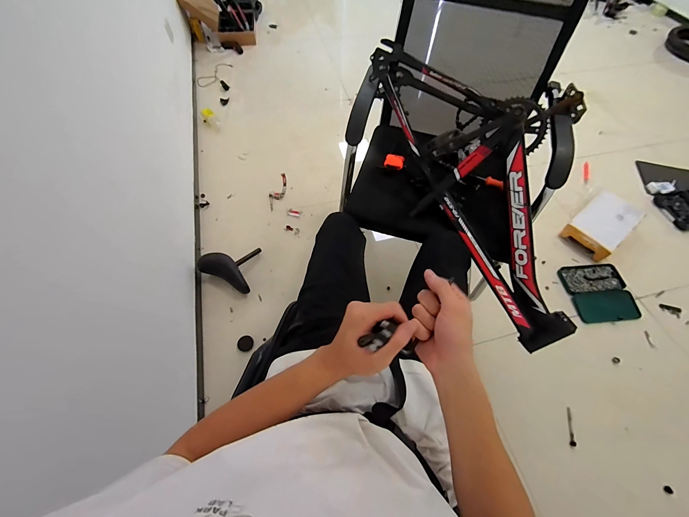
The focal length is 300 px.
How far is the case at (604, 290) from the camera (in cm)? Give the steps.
Endpoints: (558, 270), (641, 316)
Actual size: about 39.6 cm
Apparent size = sqrt((641 - 558)^2 + (316 - 270)^2) = 95 px
Distance = focal length * actual size / apparent size = 300 * 39.6 / 95 = 125.1 cm
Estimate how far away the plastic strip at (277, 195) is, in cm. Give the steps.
Endpoints: (284, 172), (270, 211)
Actual size: about 20.1 cm
Apparent size = sqrt((284 - 270)^2 + (211 - 172)^2) = 41 px
Distance = focal length * actual size / apparent size = 300 * 20.1 / 41 = 147.1 cm
